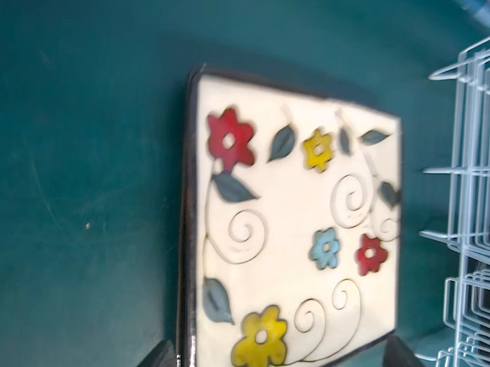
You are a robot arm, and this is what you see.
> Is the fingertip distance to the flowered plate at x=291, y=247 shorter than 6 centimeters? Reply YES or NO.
NO
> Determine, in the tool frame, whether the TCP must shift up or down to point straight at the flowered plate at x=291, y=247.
down
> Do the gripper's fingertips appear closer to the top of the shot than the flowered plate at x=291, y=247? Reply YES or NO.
NO
